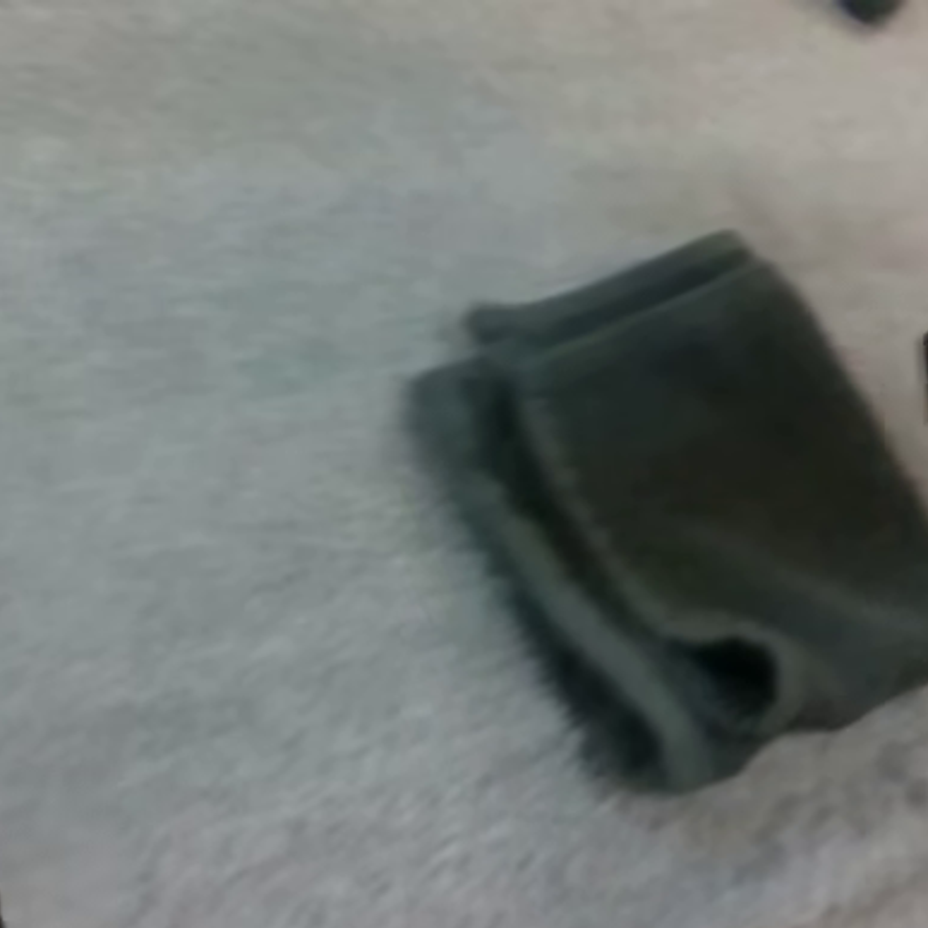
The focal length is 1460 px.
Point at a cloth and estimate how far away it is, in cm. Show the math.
Pixel: (655, 442)
Opposite edges: (571, 293), (819, 728)
Span in the image = sqrt((819 - 571)^2 + (728 - 293)^2) = 501 px
Physical span ≈ 13.7 cm
Depth = focal length * physical span / span in the image = 1460 * 13.7 / 501 = 39.9 cm
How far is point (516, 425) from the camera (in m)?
0.380
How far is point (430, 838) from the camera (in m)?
0.323
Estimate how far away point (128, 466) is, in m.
0.323
